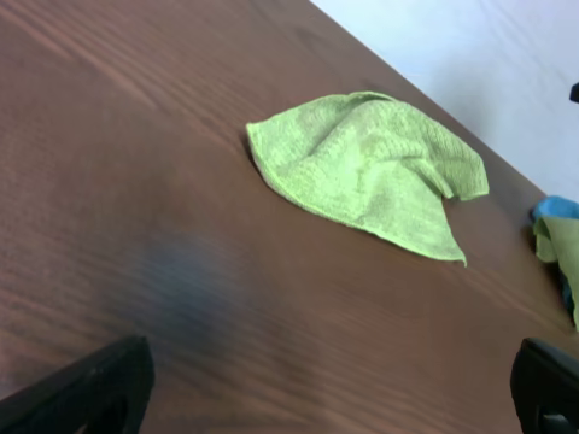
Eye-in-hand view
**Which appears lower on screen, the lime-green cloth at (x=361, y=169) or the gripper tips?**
The gripper tips are lower in the photo.

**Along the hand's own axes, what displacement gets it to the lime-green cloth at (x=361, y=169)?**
You'd move 3.4 cm to the right, 6.4 cm down and 32.1 cm forward.

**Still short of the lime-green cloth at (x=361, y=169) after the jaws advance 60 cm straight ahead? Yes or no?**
no

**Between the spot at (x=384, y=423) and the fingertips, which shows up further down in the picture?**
The spot at (x=384, y=423) is further down in the picture.

